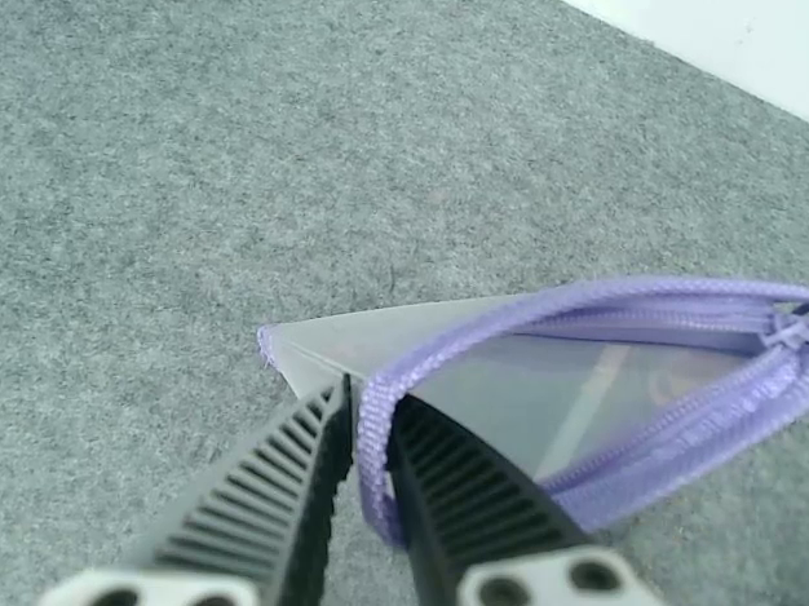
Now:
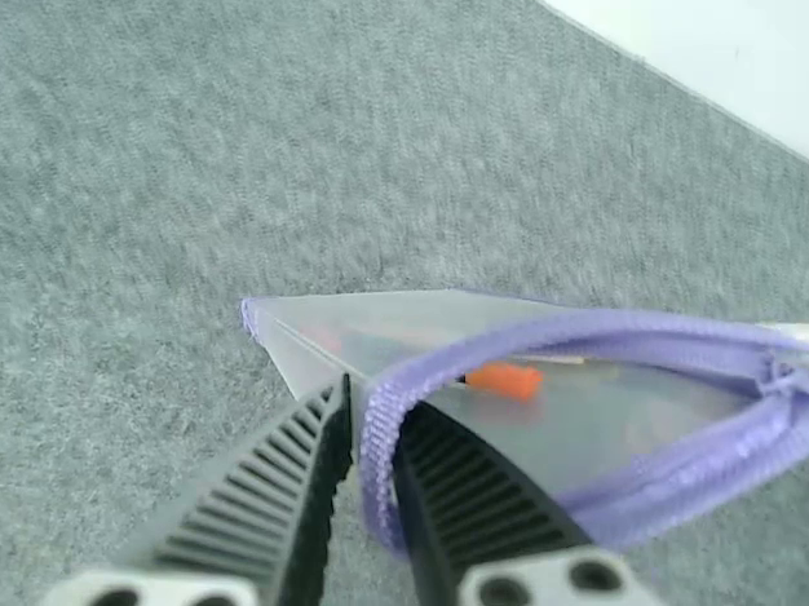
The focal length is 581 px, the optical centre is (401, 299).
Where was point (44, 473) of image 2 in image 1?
[79, 507]
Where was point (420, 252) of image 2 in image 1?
[431, 262]
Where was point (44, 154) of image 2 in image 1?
[58, 191]
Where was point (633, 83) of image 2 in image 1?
[643, 64]
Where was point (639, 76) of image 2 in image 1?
[648, 57]
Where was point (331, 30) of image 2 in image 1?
[329, 38]
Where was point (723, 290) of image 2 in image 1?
[744, 275]
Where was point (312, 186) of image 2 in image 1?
[320, 202]
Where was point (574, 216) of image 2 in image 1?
[586, 211]
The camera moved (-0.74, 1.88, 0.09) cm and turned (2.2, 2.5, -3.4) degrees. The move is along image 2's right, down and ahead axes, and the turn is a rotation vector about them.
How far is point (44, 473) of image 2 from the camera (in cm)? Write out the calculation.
Match in image 1: (79, 507)
Lens distortion: small
Corrected for the turn = (79, 507) rotated by (-2.2, -2.5, 3.4) degrees = (27, 517)
Disparity in y = 517 - 473 = 44 px
Pixels from centre = 517 - 299 = 218 px
Depth = (focal length × move down - pixels from centre × move ahead) / disparity = (581 × 1.88 - 218 × 0.09) / 44 = (1092.28 - 19.62) / 44 = 1072.66 / 44 = 24.4 cm
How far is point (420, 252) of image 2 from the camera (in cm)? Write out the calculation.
Match in image 1: (431, 262)
Lens distortion: small
Corrected for the turn = (431, 262) rotated by (-2.2, -2.5, 3.4) degrees = (407, 285)
Disparity in y = 285 - 252 = 33 px
Pixels from centre = 285 - 299 = -14 px
Depth = (focal length × move down - pixels from centre × move ahead) / disparity = (581 × 1.88 - (-14) × 0.09) / 33 = (1092.28 - (-1.26)) / 33 = 1093.54 / 33 = 33.1 cm
